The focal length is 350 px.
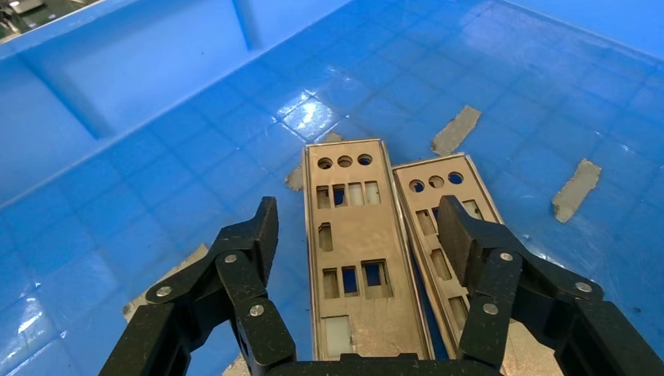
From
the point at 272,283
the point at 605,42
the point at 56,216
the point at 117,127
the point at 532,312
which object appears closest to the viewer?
the point at 532,312

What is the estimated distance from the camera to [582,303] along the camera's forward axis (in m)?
0.090

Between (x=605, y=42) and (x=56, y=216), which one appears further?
(x=605, y=42)

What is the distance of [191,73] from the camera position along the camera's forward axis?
22.9 cm

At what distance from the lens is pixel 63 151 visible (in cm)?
20.1

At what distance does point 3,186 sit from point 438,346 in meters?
0.240

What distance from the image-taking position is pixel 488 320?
0.276 ft

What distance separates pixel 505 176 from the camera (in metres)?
0.187

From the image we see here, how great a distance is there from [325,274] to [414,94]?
136 mm

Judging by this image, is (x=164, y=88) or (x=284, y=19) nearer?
(x=164, y=88)

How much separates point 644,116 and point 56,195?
0.349m

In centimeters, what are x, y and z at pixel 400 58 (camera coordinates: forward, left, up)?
(24.7, -4.9, 9.2)

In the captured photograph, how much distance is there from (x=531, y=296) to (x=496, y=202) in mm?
83

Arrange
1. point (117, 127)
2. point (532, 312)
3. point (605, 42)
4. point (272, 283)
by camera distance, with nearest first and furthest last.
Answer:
point (532, 312) → point (272, 283) → point (117, 127) → point (605, 42)

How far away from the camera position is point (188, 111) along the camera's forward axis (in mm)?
229

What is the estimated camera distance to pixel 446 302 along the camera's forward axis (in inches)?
5.76

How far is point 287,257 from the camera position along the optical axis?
0.169 meters

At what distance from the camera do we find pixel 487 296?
0.092 metres

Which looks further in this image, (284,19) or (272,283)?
(284,19)

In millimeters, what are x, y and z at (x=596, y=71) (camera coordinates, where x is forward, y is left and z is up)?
(228, -176, 77)

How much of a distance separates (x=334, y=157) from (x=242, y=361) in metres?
0.107

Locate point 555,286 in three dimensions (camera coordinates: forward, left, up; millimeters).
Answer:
(98, -64, -28)
